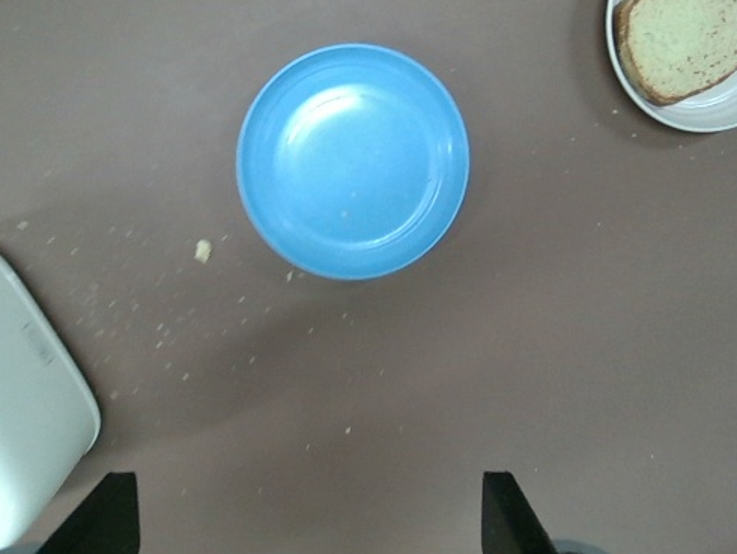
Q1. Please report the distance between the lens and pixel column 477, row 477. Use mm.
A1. around 610 millimeters

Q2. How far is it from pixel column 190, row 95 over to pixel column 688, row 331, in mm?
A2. around 529 millimeters

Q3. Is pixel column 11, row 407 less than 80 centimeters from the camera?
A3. yep

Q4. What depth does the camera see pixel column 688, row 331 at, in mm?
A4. around 596 millimeters

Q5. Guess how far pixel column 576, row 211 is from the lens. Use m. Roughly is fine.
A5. around 0.55 meters

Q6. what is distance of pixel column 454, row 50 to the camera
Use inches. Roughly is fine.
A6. around 20 inches

